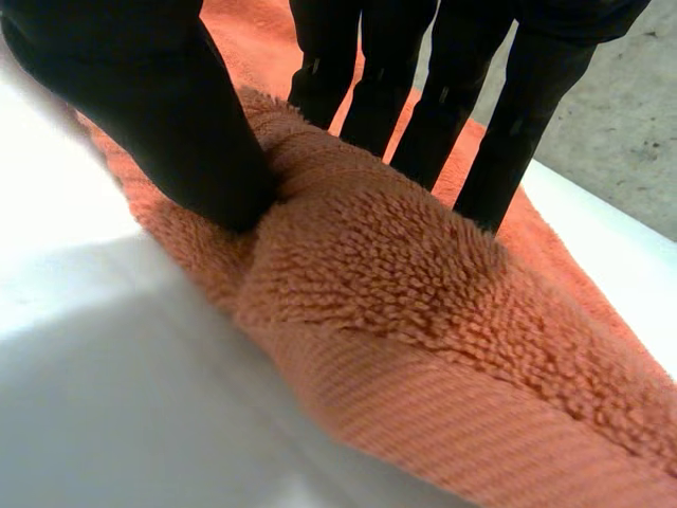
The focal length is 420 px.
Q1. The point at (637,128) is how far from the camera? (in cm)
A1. 47.1 cm

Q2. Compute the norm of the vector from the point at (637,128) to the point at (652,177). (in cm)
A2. 5.9 cm

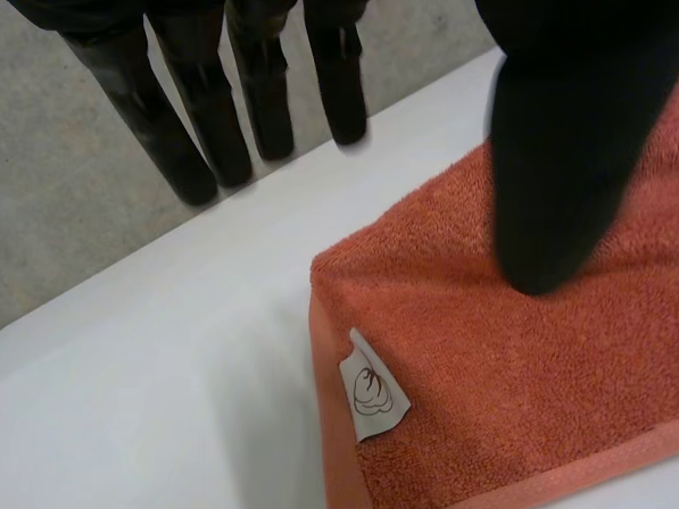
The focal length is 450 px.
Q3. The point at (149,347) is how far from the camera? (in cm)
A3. 34.7 cm

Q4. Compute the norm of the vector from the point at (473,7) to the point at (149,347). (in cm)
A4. 66.8 cm

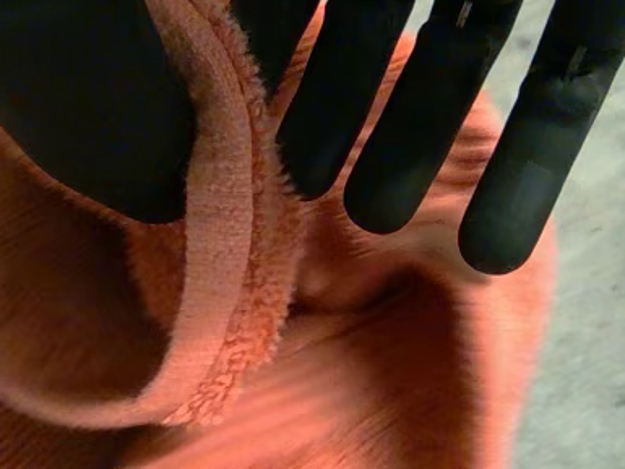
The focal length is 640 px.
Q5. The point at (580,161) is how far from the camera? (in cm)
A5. 48.6 cm

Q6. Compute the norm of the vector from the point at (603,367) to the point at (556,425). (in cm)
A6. 5.7 cm

